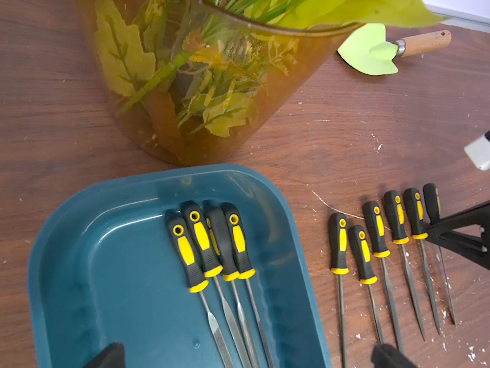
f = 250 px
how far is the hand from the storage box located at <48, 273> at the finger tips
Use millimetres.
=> It measures 124 millimetres.
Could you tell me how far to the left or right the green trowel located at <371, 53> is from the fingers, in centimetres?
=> 18.1 centimetres right to line up with the green trowel located at <371, 53>.
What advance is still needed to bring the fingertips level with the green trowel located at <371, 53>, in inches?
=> Roughly 13.8 inches ahead of the tips.
